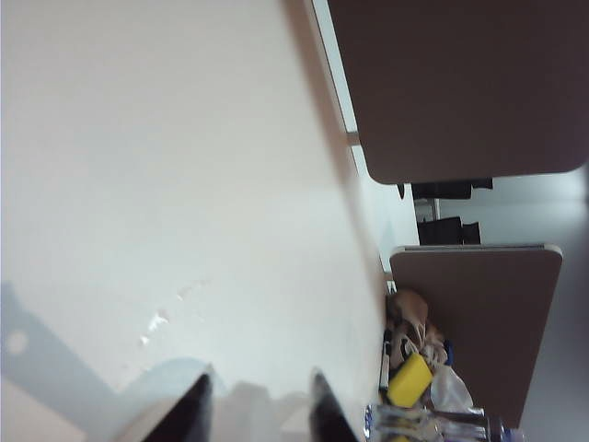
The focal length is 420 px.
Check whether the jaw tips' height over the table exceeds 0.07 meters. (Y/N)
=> Y
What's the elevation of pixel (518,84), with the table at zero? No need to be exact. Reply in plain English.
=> Measured up from the table, pixel (518,84) is at 0.23 meters.
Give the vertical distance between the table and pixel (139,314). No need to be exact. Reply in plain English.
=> Relative to the table, the height of pixel (139,314) is 0.00 meters.
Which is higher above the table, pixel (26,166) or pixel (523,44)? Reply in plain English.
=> Of pixel (26,166) and pixel (523,44), pixel (523,44) is higher.
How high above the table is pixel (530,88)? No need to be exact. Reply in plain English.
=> Relative to the table, the height of pixel (530,88) is 0.25 meters.
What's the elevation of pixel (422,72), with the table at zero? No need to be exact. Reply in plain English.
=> Pixel (422,72) is 0.12 meters above the table.
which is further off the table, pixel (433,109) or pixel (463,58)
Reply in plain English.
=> The one that's higher is pixel (463,58).
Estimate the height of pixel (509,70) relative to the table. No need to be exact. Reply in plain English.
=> Measured up from the table, pixel (509,70) is at 0.22 meters.
